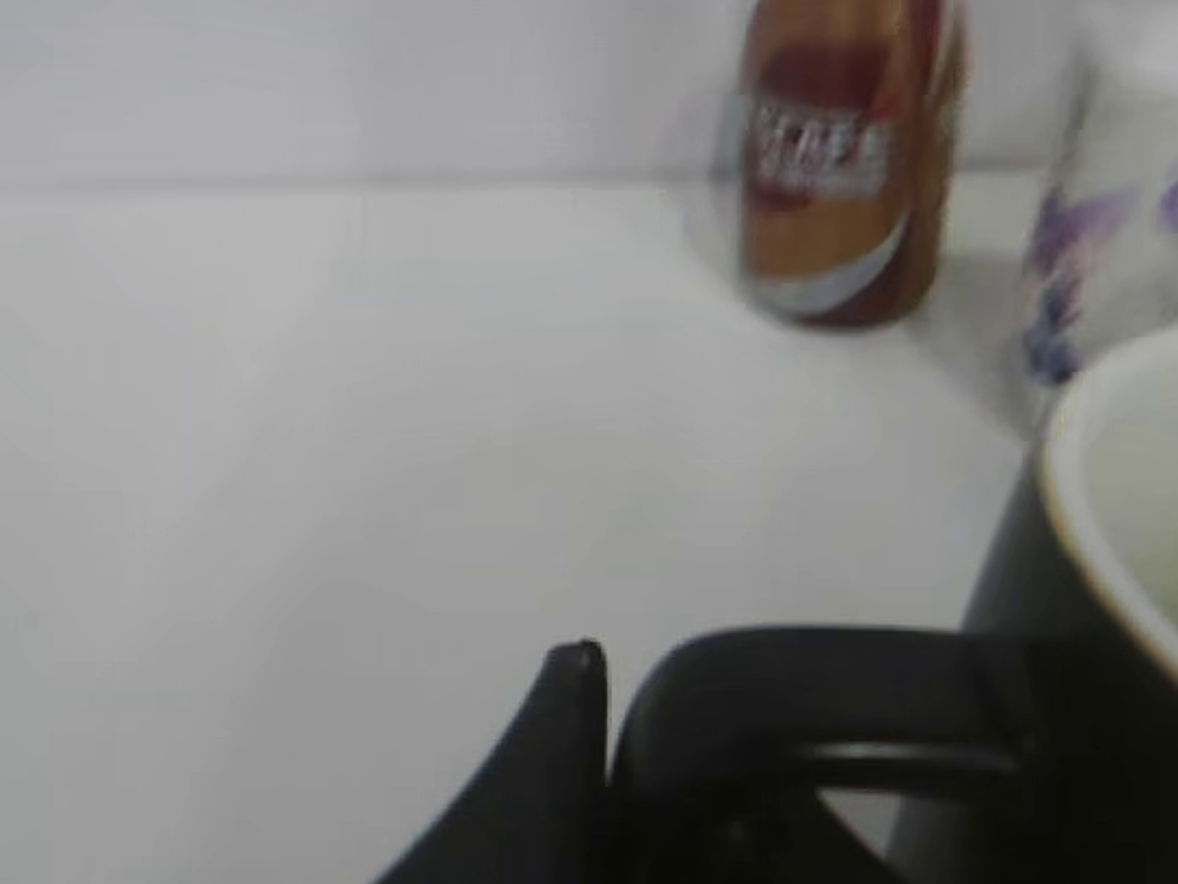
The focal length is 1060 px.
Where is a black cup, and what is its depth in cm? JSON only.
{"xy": [1090, 746], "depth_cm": 7.0}
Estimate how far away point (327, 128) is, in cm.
37.6
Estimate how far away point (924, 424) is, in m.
0.262
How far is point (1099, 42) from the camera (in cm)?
21.4
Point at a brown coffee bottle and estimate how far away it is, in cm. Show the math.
Position in the image: (854, 65)
Opposite edges: (746, 142), (952, 142)
Apparent span = 952 − 746 = 206 px
Actual span ≈ 5.2 cm
Depth = focal length × actual span ÷ apparent span = 1060 × 5.2 ÷ 206 = 26.8 cm
